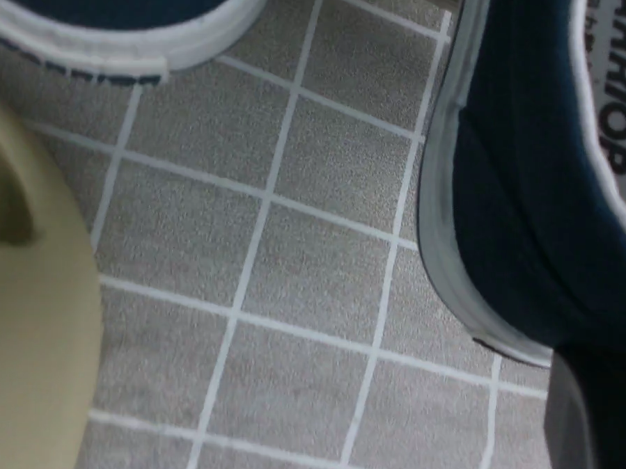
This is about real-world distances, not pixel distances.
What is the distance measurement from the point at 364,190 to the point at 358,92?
37mm

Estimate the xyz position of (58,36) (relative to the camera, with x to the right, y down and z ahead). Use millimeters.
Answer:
(-46, -36, 116)

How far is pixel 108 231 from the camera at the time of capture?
0.213 metres

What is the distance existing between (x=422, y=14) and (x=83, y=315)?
0.550 ft

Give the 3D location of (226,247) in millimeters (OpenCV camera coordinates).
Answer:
(-30, 5, 221)

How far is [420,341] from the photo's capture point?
232 mm

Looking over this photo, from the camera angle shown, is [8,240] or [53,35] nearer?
[53,35]

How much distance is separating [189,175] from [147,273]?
3.6 centimetres

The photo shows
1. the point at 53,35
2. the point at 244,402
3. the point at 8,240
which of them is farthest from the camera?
the point at 244,402

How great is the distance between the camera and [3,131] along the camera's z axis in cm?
18.7

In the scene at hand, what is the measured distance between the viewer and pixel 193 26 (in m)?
0.120

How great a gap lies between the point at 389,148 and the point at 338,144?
2.0 centimetres

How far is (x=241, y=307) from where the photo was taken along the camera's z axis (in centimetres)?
22.0

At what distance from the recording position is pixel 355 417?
223 millimetres

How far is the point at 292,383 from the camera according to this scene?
0.723ft

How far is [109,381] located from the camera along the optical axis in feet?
0.683

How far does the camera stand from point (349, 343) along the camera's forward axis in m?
0.226

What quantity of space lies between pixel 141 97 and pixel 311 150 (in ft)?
0.204

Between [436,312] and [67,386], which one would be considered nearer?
[67,386]

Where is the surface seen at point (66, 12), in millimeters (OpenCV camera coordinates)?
(-43, -39, 113)

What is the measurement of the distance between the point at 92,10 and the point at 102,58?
0.011 meters

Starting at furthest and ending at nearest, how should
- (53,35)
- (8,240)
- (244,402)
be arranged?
(244,402), (8,240), (53,35)

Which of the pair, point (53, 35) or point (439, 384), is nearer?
point (53, 35)
